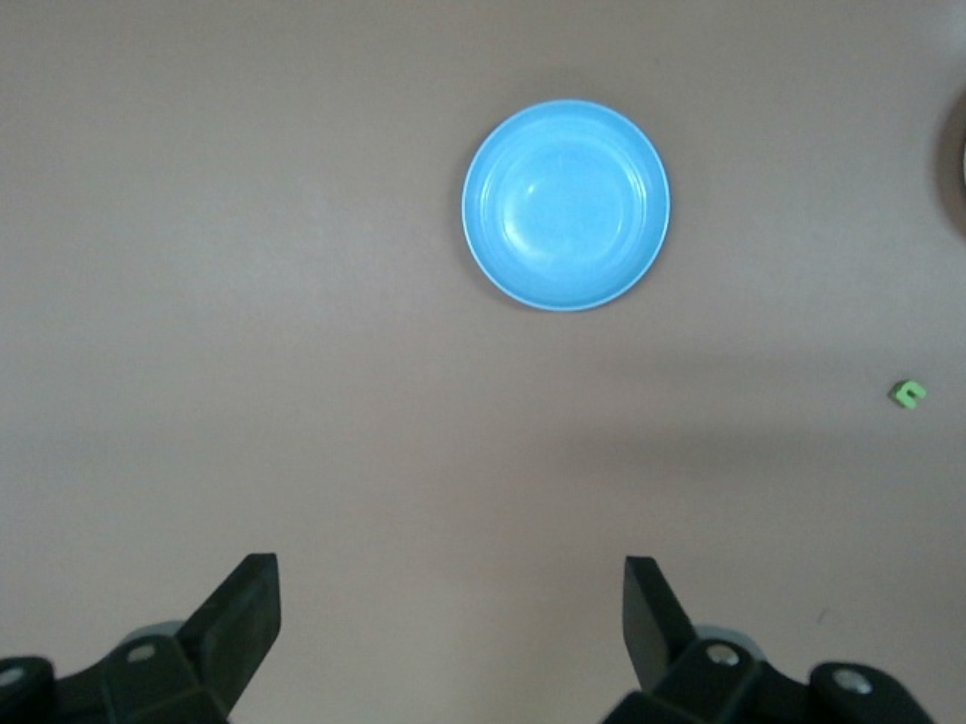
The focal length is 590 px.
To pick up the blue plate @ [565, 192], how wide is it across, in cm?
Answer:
19.9cm.
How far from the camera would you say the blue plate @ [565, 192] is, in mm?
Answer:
581mm.
